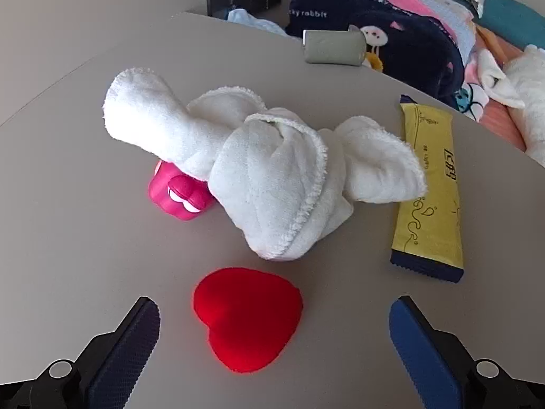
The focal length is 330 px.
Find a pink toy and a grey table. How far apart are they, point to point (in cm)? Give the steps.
Pink toy: at (177, 193), depth ~ 15.3 cm
Grey table: at (11, 257), depth ~ 15.9 cm
Difference across the image ~ 12.9 cm
Depth difference = 15.9 - 15.3 = 0.6 cm
Total distance = sqrt(difference across the image**2 + depth difference**2) = sqrt(12.9**2 + 0.6**2) = 12.9 cm
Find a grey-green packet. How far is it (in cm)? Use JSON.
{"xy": [333, 46], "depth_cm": 26.6}
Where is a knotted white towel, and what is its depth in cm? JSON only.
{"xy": [270, 156], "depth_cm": 12.2}
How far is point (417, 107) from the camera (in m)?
0.225
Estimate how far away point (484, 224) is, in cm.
19.3
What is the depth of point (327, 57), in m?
0.272
